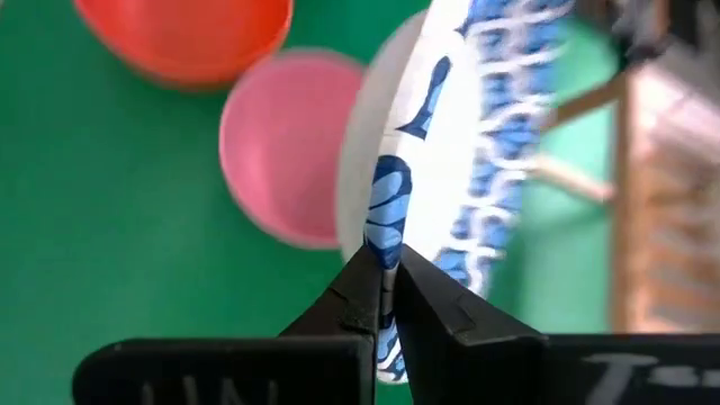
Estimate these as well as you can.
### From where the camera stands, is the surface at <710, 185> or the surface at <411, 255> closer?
The surface at <411, 255>

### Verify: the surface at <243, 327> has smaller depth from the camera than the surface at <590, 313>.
Yes

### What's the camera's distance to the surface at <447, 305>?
6.8 cm

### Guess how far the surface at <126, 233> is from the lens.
27.6 cm

